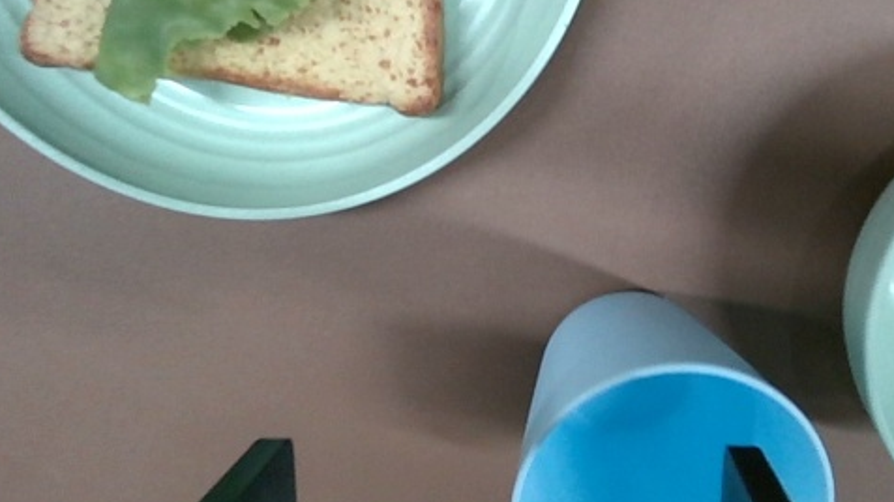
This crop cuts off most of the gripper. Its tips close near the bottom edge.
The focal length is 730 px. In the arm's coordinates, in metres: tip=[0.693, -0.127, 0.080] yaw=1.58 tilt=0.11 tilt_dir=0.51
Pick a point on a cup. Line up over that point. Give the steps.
Cup: pixel (643, 398)
Spot straight below the gripper: (509, 471)
Error right in the picture ≈ 0.045 m
Error up in the picture ≈ -0.020 m (as if seen from straight overhead; perspective puts the point's pixel above the landing spot)
Picture right, in the arm's axes = (cos(yaw), sin(yaw)) = (cos(1.58), sin(1.58)) = (-0.009, 1.000)
Picture up, in the arm's axes = (-sin(yaw), cos(yaw)) = (-1.000, -0.009)
Move = error right × picture right + error up × picture up = 0.045 × (-0.009, 1.000) + (-0.020) × (-1.000, -0.009) = (0.020, 0.045) m
Target = tip + move = (0.693, -0.127) + (0.020, 0.045) = (0.713, -0.082) m
Length of the move = √(0.020² + 0.045²) = 0.049 m
Lined up before moving (within 0.02 m)? 0.049 ≥ 0.02, so no
